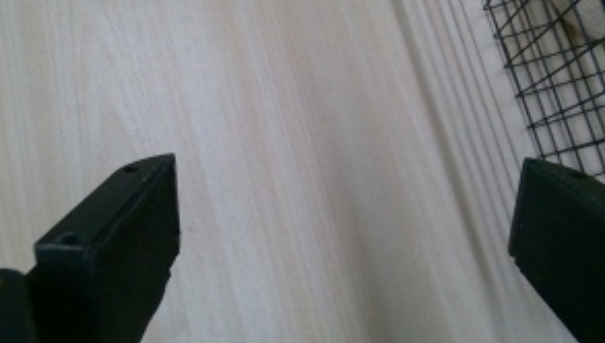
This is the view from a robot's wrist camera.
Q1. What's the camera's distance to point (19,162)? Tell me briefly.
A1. The depth of point (19,162) is 20.4 cm.

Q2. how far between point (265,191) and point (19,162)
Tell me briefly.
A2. distance from point (265,191) to point (19,162) is roughly 11.5 cm

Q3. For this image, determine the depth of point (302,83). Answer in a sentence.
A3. As far as I can tell, point (302,83) is 19.6 cm from the camera.

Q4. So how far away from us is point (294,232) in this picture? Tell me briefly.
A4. Point (294,232) has a depth from the camera of 19.1 cm.

